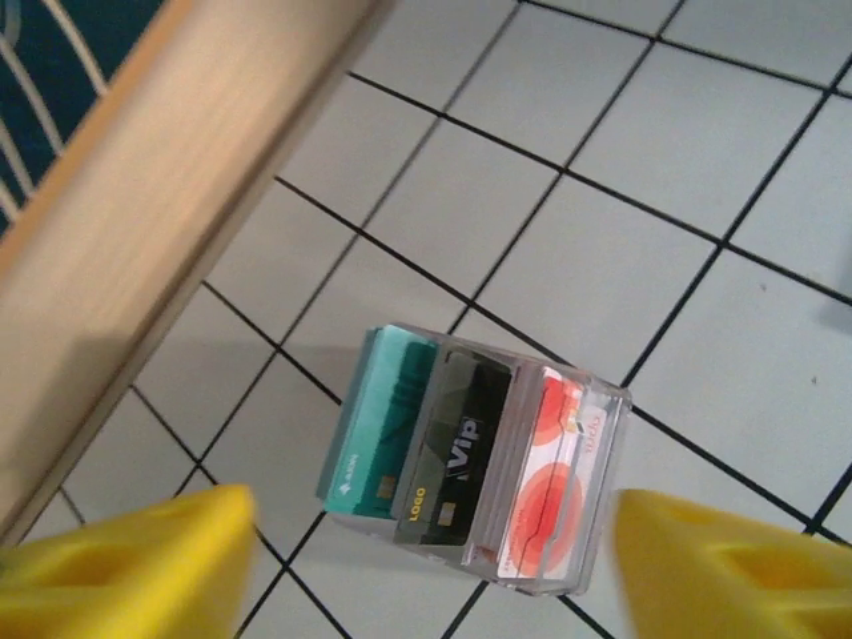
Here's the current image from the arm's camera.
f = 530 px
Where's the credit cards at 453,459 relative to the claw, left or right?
right
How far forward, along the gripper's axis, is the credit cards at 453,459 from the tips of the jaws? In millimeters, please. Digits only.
123
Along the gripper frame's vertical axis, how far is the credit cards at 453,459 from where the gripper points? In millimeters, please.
down 95
